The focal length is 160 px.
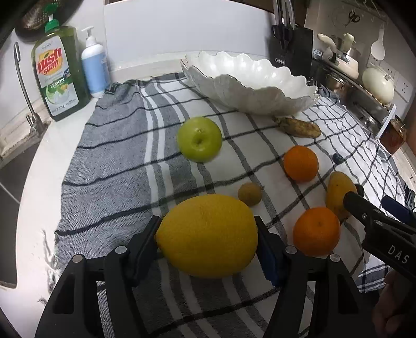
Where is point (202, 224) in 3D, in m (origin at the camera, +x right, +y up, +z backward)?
(-0.002, -0.028, -0.078)

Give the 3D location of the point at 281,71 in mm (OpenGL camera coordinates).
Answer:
(194, 262, -339)

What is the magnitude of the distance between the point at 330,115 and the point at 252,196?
1.333 ft

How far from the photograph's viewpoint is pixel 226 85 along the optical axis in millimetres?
200

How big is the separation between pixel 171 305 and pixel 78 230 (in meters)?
0.114

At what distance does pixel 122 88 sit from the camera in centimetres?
26.8

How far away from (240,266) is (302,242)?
0.234 ft

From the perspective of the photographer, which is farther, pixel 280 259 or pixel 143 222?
pixel 143 222

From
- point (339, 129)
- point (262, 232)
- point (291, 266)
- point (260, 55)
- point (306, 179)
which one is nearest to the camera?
point (291, 266)

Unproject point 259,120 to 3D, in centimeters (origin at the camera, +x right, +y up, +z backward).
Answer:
(8.8, 8.3, -25.6)

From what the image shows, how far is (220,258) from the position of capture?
71 mm

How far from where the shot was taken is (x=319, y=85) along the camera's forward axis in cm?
42.4

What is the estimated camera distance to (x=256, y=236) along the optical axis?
0.270 feet

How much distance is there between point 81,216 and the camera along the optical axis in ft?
0.408

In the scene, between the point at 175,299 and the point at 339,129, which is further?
the point at 339,129

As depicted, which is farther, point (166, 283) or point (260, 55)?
point (260, 55)

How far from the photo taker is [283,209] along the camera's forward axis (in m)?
0.152

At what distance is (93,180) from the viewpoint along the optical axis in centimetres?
15.4

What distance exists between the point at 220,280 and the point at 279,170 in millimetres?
141

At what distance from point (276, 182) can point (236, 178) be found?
4.8 centimetres

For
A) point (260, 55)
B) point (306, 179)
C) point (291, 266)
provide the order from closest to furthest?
1. point (291, 266)
2. point (306, 179)
3. point (260, 55)

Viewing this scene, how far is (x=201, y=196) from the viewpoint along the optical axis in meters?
0.096

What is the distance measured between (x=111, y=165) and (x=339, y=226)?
25.0 cm
